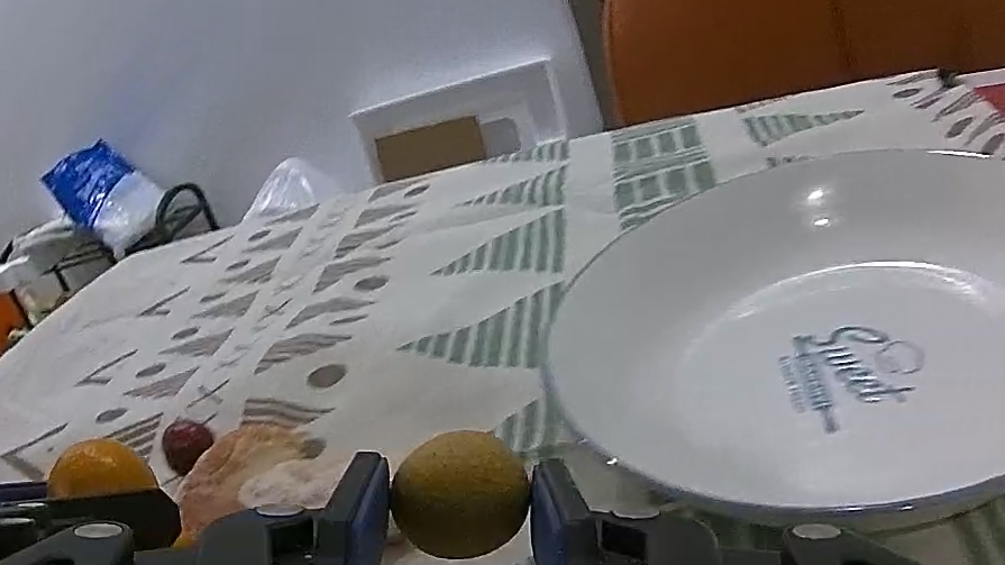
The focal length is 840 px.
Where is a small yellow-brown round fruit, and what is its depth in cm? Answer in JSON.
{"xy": [463, 486], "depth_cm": 12.6}
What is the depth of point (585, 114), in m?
1.799
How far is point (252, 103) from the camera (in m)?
1.944
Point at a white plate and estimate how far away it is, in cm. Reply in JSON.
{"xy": [868, 335], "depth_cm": 27.6}
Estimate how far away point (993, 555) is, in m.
0.181
